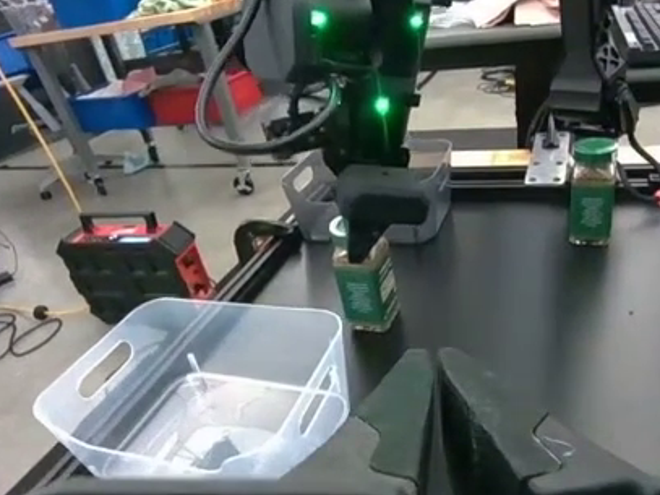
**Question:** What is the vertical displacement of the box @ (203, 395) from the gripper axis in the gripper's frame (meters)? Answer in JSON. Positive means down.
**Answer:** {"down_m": 0.201}

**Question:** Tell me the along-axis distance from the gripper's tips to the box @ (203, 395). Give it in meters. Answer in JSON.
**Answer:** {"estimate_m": 0.304}

